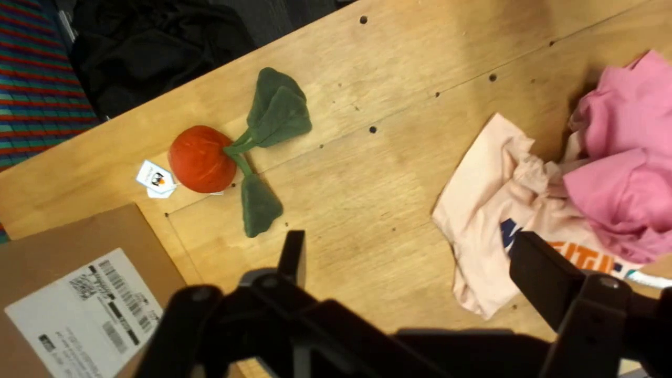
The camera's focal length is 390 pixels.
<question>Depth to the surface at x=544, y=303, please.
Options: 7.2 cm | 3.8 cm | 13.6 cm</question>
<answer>13.6 cm</answer>
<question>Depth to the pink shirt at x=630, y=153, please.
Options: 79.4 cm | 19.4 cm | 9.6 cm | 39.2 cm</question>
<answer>39.2 cm</answer>
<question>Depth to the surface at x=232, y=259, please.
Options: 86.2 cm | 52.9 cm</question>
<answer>52.9 cm</answer>
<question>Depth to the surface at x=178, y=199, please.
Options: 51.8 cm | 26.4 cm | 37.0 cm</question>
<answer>51.8 cm</answer>
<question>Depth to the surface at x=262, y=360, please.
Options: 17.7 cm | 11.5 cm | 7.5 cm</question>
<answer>11.5 cm</answer>
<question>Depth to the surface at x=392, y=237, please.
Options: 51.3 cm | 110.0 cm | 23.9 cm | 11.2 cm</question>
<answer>51.3 cm</answer>
